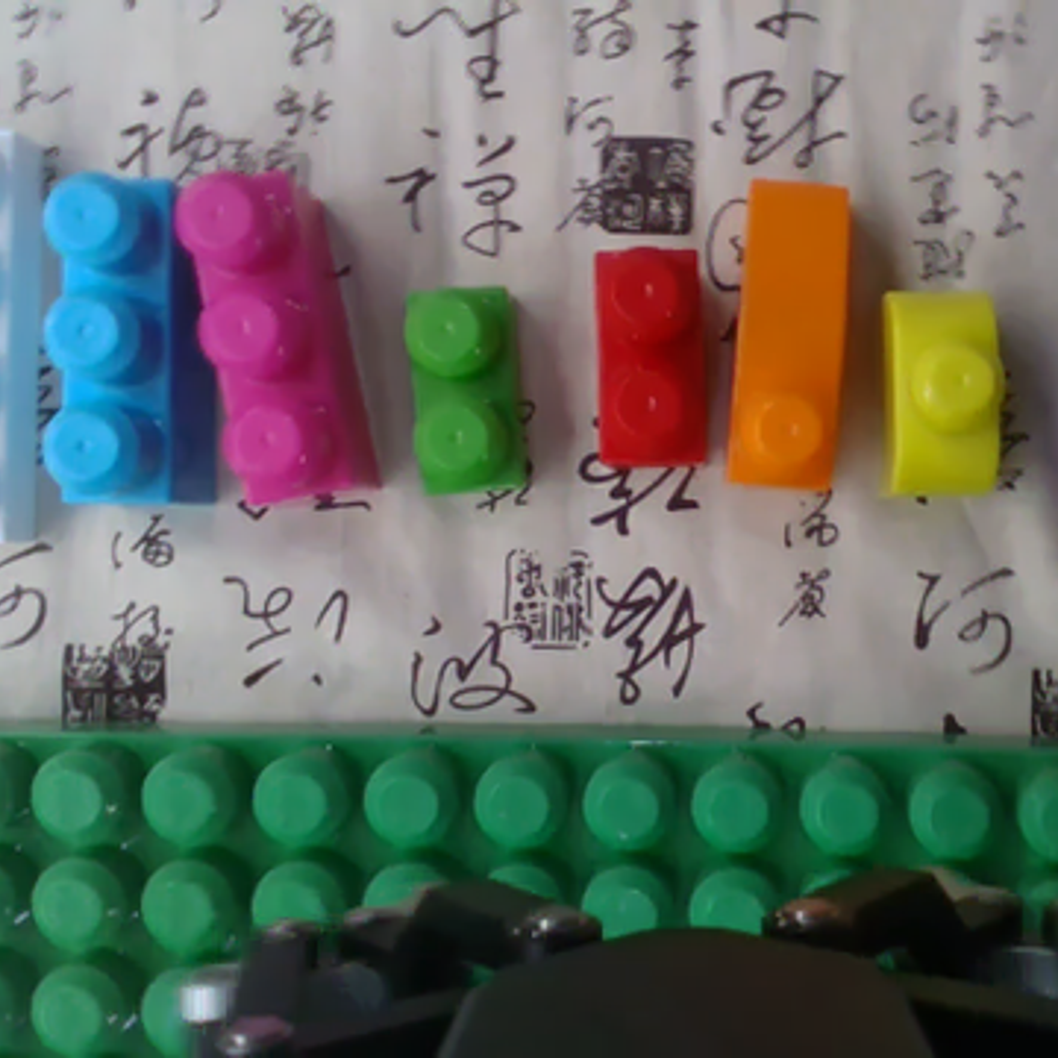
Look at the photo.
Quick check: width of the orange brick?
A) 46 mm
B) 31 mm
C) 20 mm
B
